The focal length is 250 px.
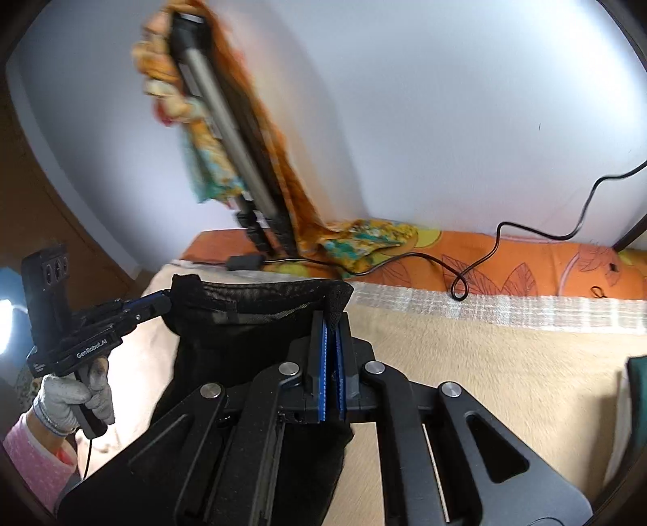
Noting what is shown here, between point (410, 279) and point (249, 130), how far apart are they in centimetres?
19.9

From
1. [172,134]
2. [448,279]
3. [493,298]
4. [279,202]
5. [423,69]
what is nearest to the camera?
[423,69]

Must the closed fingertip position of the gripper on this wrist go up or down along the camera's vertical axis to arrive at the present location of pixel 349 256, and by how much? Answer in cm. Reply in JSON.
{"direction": "up", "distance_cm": 3.5}

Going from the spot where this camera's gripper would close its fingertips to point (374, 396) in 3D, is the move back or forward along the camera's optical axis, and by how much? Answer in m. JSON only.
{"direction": "back", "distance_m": 0.063}

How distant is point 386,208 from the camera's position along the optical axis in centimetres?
25.9

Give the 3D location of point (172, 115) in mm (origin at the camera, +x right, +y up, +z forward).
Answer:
(-140, 128, 170)

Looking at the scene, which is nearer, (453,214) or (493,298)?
(493,298)

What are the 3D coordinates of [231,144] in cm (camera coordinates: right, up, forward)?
(-9.0, 10.6, 21.1)

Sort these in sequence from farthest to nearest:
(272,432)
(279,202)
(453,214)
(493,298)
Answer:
(279,202), (453,214), (493,298), (272,432)

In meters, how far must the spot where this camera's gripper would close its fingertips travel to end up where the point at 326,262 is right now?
0.123

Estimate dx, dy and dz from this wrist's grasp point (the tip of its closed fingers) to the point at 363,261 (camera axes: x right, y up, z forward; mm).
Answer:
(35, 31, 103)

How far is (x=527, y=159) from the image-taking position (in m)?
0.140

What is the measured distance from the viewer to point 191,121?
18.8cm

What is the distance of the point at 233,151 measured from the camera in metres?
0.217

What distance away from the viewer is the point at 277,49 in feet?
0.539

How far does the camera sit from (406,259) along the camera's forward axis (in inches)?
8.54

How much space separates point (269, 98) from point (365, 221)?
0.160 metres

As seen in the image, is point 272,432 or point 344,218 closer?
point 272,432

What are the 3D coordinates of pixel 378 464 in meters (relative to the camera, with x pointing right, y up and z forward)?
(0.032, -0.126, 0.109)

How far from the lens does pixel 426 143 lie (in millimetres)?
183

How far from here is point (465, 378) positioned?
12.8 cm

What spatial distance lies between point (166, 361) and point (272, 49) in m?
0.339

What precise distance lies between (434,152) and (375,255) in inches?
4.32

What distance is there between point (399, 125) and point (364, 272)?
0.134 metres

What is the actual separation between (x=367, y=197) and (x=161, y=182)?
45.9 cm

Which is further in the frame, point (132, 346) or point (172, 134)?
point (172, 134)

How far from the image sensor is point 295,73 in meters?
0.180
